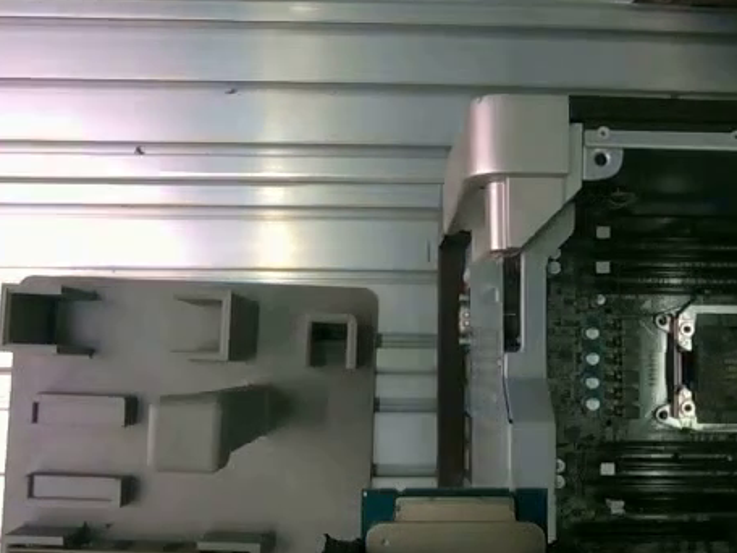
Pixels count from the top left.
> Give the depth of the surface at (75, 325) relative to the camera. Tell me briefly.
Its depth is about 0.398 meters.
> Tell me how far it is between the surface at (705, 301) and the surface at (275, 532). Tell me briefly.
~0.293 meters
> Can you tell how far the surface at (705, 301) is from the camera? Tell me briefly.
I'd say 0.368 meters.
